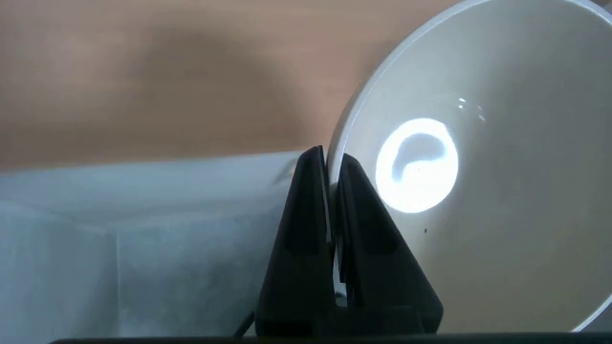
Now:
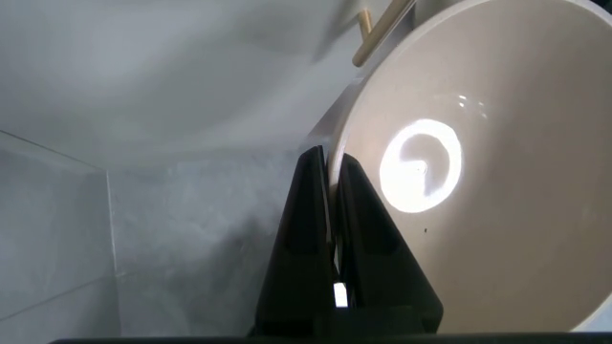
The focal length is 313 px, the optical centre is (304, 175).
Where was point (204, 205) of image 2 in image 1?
[194, 255]
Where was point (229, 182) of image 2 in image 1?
[216, 234]
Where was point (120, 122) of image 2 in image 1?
[143, 208]
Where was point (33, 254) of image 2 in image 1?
[68, 299]
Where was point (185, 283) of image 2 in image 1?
[177, 320]
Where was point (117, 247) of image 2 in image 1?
[121, 291]
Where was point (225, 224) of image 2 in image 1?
[211, 270]
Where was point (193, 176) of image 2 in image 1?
[187, 230]
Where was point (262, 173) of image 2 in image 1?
[243, 227]
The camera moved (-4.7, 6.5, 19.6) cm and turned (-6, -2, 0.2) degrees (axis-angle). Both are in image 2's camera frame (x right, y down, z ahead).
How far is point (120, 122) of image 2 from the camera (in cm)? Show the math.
In image 1: (143, 208)
Lens distortion: small
Without the rotation = (143, 208) rotated by (6, 2, -0.2) degrees = (157, 175)
Shift in y = 175 - 122 = 53 px
Pixels from centre = 175 - 175 = 0 px
Depth = (focal length * move down - pixels from centre * move ahead) / shift = (313 * 6.5 - 0 * 19.6) / 53 = (2034.5 - 0) / 53 = 2034.5 / 53 = 38.4 cm
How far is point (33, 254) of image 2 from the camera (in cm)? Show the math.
In image 1: (68, 299)
Lens distortion: small
Without the rotation = (68, 299) rotated by (6, 2, -0.2) degrees = (93, 261)
Shift in x = 93 - 33 = 60 px
Pixels from centre = 93 - 304 = -211 px
Depth = (focal length * move right - pixels from centre * move ahead) / shift = (313 * (-4.7) - (-211) * 19.6) / 60 = (-1471.1 - (-4135.6)) / 60 = 2664.5 / 60 = 44.4 cm
